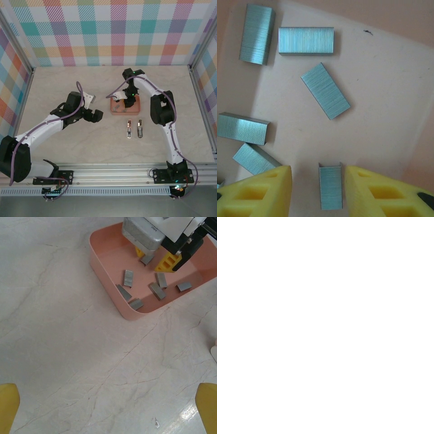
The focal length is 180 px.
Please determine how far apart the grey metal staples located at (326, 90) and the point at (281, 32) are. 1.4 inches
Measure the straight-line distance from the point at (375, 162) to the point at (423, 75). 2.1 inches
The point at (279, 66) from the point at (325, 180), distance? 2.6 inches
